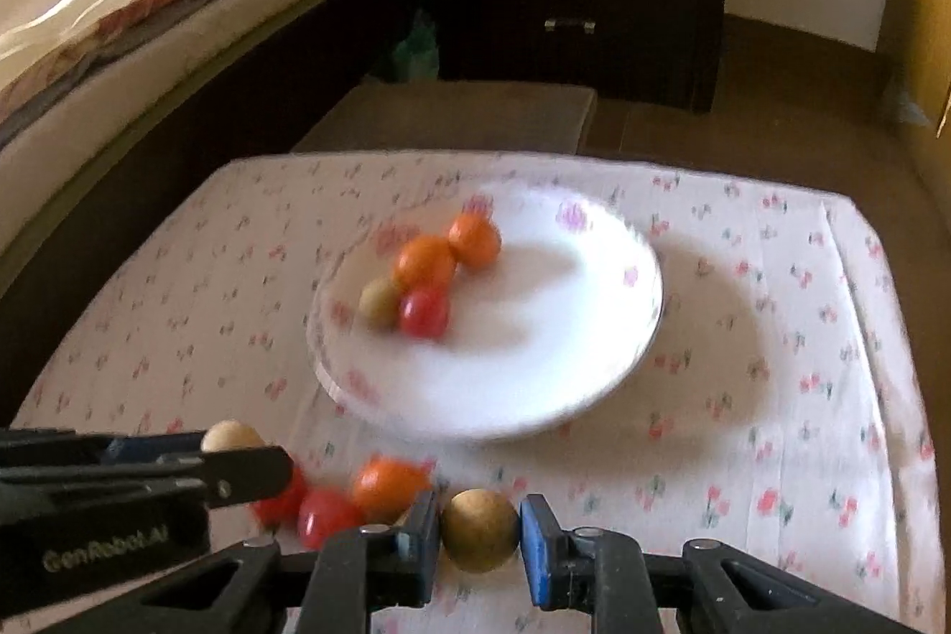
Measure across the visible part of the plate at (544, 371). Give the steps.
True size: about 18.4 cm
Edges: (311, 313), (663, 304)
Size in pixels = sqrt((663 - 311)^2 + (313 - 304)^2) = 352 px
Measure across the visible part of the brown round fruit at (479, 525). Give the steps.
True size: about 2.3 cm
Edges: (479, 489), (479, 573)
Size in pixels = 573 - 489 = 84 px
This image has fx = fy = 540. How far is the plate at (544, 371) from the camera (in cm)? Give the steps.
Depth = focal length * true size / size in pixels = 540 * 18.4 / 352 = 28.2 cm
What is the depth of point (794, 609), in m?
0.061
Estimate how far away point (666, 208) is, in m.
0.340
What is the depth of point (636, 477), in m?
0.236
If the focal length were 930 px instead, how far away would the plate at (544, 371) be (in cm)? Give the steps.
Depth = focal length * true size / size in pixels = 930 * 18.4 / 352 = 48.6 cm
